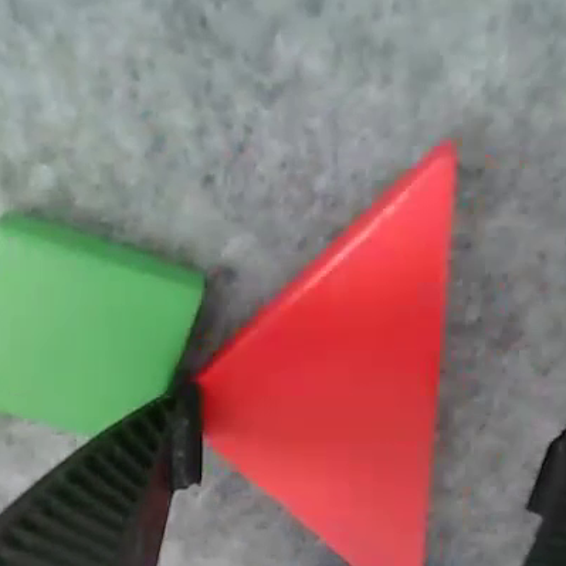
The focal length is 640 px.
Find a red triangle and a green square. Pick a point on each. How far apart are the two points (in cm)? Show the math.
Red triangle: at (348, 376), depth ≈ 11.5 cm
Green square: at (80, 325), depth ≈ 11.1 cm
Difference across the image ≈ 4.8 cm
Depth difference = 11.5 − 11.1 = 0.4 cm
Straight-line distance = √(difference across the image² + depth difference²) = √(4.8² + 0.4²) = 4.8 cm
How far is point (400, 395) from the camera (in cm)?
11.6
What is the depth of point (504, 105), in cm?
10.4
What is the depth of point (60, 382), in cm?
11.6
